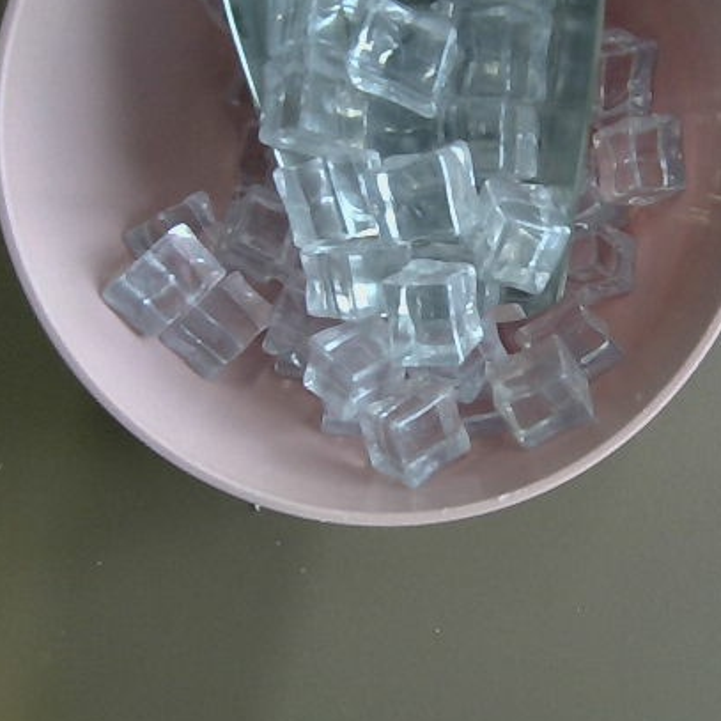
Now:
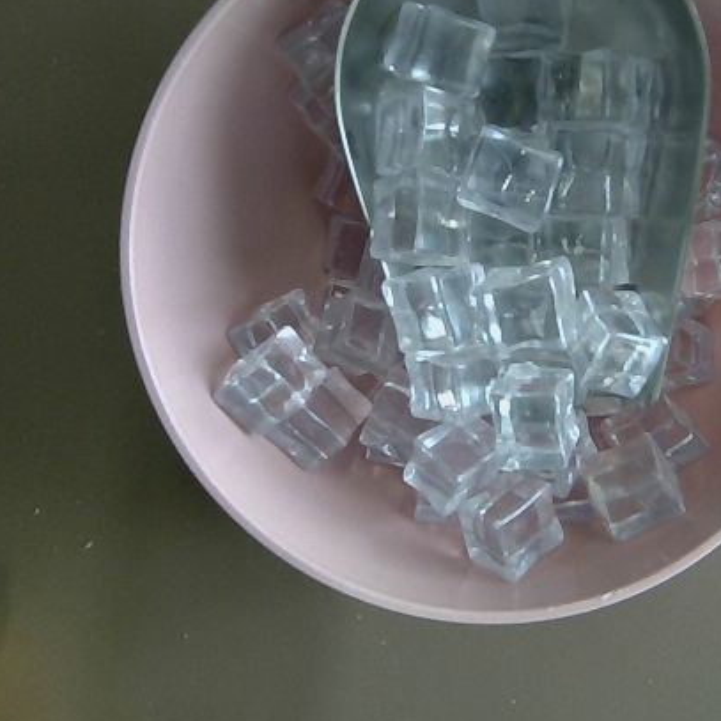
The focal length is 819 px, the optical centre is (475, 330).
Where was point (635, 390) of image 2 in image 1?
[540, 287]
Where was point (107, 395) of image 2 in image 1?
[15, 312]
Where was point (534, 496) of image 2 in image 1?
[436, 399]
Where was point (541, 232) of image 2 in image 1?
[443, 121]
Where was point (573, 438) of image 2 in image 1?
[475, 337]
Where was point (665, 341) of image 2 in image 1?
[567, 230]
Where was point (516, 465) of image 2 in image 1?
[414, 362]
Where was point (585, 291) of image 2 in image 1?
[486, 180]
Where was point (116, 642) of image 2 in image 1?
[27, 567]
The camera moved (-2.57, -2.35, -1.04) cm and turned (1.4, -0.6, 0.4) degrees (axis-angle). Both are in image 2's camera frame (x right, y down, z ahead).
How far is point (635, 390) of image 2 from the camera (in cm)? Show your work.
In image 1: (540, 287)
Lens distortion: small
With the camera's turn undone = (540, 287) rotated by (-1.4, 0.6, -0.4) degrees = (548, 307)
Shift in x = 548 - 635 = -87 px
Pixels from centre = 548 - 475 = 73 px
Depth = (focal length * move right - pixels from centre * move ahead) / shift = (819 * (-2.57) - 73 * (-1.04)) / (-87) = (-2104.83 - (-75.92)) / (-87) = -2028.91 / (-87) = 23.3 cm
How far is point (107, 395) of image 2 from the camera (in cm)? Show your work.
In image 1: (15, 312)
Lens distortion: small
With the camera's turn undone = (15, 312) rotated by (-1.4, 0.6, -0.4) degrees = (26, 335)
Shift in x = 26 - 107 = -81 px
Pixels from centre = 26 - 475 = -449 px
Depth = (focal length * move right - pixels from centre * move ahead) / shift = (819 * (-2.57) - (-449) * (-1.04)) / (-81) = (-2104.83 - 466.96) / (-81) = -2571.79 / (-81) = 31.8 cm
